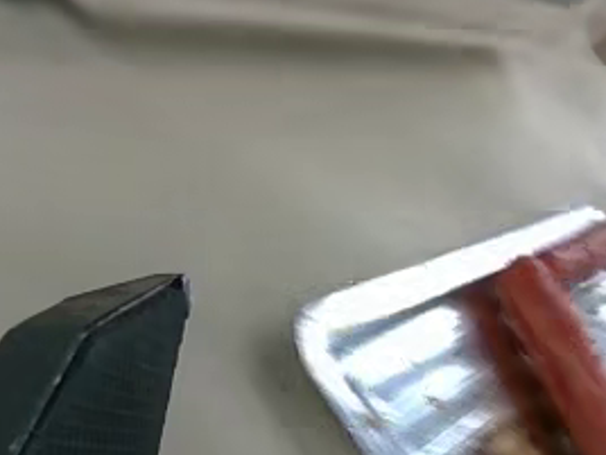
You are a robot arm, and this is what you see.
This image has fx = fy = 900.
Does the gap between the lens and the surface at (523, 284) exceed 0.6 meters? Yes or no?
No
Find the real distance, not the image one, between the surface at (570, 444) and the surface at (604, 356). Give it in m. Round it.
0.06 meters
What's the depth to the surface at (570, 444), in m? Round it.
0.25 meters
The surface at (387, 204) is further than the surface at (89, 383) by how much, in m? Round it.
0.21 meters
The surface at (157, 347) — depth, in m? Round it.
0.10 meters
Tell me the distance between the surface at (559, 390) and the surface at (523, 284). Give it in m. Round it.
0.04 meters
